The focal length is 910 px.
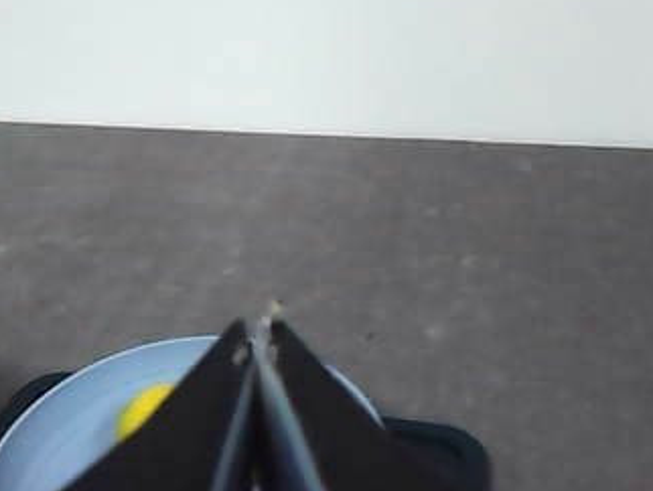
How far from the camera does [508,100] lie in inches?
31.12

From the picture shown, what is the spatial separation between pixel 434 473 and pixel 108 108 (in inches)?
32.04

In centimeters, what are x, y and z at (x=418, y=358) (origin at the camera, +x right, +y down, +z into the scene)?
(5.5, 6.7, 56.4)

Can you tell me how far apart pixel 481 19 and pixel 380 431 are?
0.701 m

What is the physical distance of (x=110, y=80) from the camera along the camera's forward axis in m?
0.844

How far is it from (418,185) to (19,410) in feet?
1.197

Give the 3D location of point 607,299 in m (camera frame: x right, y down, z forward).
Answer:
(0.179, 0.033, 0.609)

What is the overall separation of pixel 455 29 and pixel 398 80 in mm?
66

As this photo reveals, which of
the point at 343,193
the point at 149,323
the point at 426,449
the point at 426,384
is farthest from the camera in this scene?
the point at 343,193

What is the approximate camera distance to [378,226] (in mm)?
695

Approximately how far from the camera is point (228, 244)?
2.223 ft

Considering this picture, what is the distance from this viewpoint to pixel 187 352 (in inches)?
20.50

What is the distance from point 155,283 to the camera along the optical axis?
25.01 inches

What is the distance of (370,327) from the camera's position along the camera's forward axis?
1.936ft

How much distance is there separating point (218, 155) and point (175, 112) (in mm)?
78

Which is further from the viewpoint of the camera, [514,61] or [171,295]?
[514,61]

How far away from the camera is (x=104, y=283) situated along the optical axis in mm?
636

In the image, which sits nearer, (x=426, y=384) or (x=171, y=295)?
(x=426, y=384)

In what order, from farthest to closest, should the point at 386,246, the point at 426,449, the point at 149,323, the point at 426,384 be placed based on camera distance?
1. the point at 386,246
2. the point at 149,323
3. the point at 426,384
4. the point at 426,449

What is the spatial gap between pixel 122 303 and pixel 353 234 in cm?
17.9

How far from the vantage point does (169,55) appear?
82.1cm

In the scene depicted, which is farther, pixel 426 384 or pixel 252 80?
pixel 252 80

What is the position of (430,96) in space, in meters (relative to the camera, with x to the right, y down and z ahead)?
(0.091, -0.130, 0.799)
